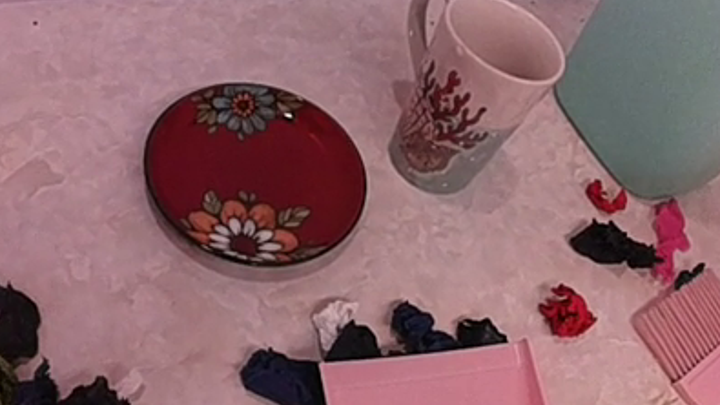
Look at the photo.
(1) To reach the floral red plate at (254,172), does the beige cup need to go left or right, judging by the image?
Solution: Left
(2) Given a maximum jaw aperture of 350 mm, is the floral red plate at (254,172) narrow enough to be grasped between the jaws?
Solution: Yes
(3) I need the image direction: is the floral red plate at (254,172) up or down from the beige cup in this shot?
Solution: Down
